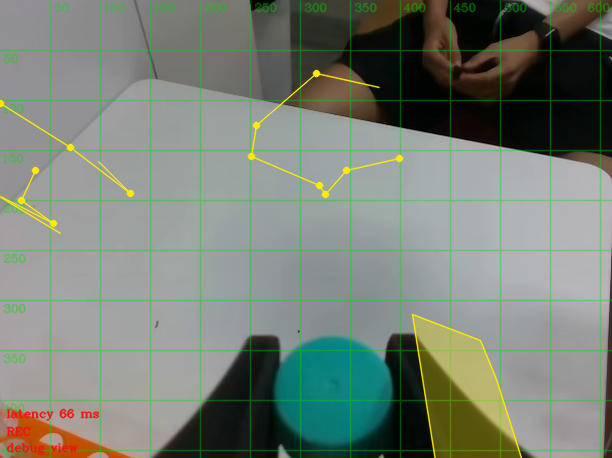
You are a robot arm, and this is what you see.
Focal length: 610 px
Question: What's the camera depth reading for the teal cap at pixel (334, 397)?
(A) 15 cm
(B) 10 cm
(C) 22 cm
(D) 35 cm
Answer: B

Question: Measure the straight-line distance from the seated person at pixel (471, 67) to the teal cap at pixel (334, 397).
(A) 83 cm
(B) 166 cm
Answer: A

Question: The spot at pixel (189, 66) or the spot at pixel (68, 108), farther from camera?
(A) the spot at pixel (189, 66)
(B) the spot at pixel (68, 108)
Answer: A

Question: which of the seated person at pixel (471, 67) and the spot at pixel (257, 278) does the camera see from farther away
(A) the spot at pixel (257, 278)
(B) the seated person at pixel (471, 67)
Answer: B

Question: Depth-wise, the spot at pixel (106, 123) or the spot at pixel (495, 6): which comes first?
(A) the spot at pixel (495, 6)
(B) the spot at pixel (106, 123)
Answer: B

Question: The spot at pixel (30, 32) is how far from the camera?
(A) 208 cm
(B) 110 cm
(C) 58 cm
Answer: C

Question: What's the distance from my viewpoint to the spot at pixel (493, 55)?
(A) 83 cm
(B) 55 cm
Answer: A

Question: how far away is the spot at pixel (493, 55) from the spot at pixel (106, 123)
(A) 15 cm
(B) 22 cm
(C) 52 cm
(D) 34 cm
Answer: C

